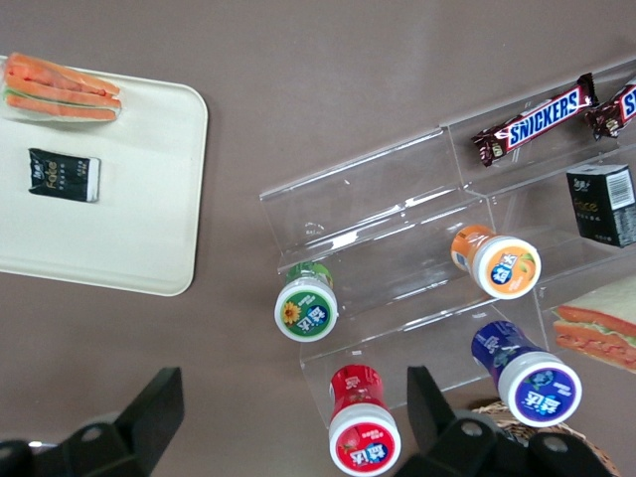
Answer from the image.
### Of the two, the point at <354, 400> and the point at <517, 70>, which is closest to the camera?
the point at <354, 400>

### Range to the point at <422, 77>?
459 mm

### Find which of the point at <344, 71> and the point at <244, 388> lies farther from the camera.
the point at <244, 388>

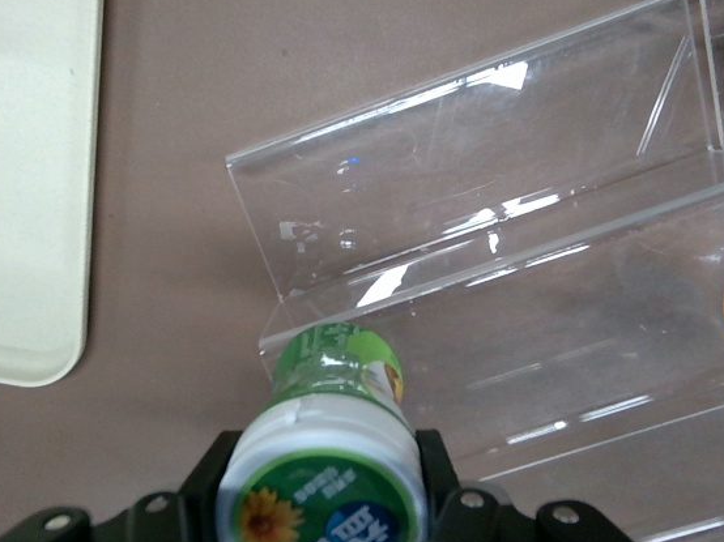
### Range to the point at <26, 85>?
270 mm

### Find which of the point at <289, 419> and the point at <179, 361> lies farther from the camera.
the point at <179, 361>

